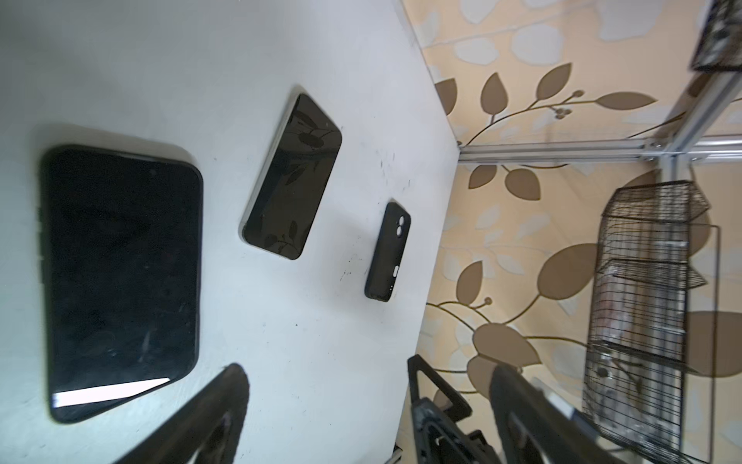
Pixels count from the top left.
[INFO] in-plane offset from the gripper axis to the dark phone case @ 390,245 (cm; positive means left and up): -3.8, -12.4
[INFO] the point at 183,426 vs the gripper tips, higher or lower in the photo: lower
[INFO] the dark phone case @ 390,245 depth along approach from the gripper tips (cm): 31.4
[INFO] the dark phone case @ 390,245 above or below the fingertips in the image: above
